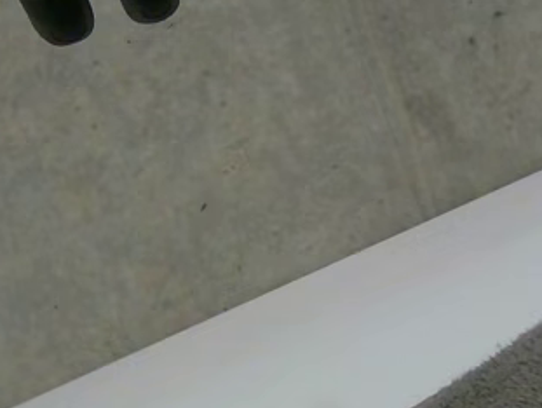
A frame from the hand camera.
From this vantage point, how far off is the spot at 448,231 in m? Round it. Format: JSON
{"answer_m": 0.63}
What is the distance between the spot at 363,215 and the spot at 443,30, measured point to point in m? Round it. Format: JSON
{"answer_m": 0.20}
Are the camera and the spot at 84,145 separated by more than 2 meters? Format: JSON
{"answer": false}
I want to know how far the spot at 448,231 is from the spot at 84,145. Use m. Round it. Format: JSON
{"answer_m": 0.34}
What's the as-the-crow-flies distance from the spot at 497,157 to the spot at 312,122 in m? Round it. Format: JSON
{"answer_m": 0.20}
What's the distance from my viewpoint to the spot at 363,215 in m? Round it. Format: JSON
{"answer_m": 0.68}
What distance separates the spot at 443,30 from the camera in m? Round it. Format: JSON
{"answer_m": 0.67}
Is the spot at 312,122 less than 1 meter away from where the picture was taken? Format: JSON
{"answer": true}
